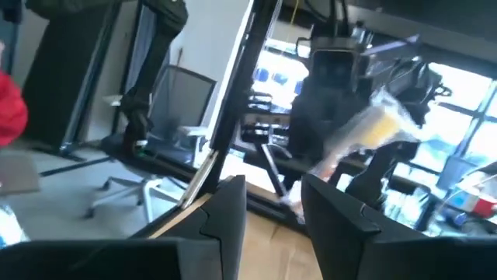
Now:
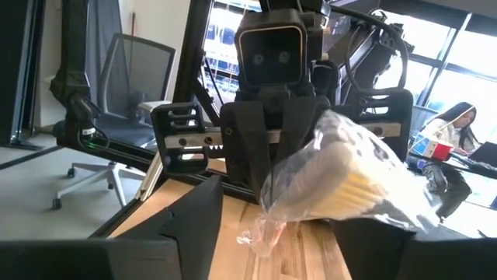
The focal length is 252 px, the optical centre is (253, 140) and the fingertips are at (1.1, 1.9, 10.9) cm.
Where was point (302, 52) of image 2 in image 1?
[353, 69]
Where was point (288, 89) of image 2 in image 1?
[340, 93]
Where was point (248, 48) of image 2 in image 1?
[317, 61]
